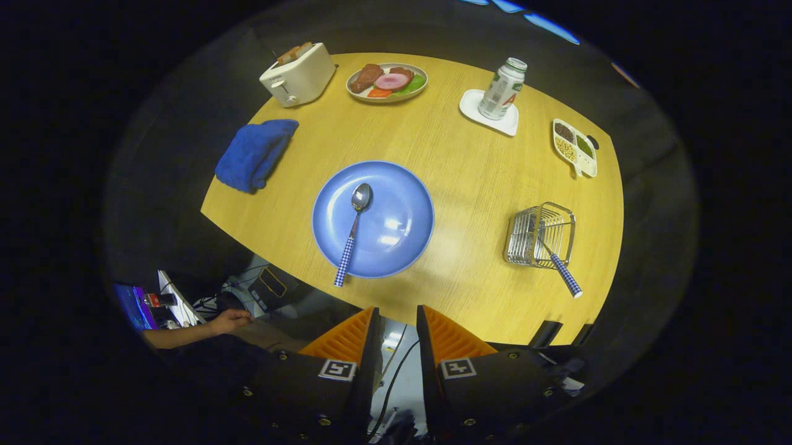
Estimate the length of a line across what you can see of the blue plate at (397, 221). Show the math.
Physical size ≈ 20.7 cm
Opposite edges: (312, 219), (433, 219)
Apparent size = 433 - 312 = 121 px
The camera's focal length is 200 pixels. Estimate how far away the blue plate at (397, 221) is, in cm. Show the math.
Distance from the camera = focal length × physical size / apparent size = 200 × 20.7 / 121 = 34.2 cm
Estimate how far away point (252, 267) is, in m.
1.015
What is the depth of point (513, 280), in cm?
32.1
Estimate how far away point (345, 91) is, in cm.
40.1
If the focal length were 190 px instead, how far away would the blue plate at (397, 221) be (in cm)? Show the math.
Distance from the camera = focal length × physical size / apparent size = 190 × 20.7 / 121 = 32.5 cm
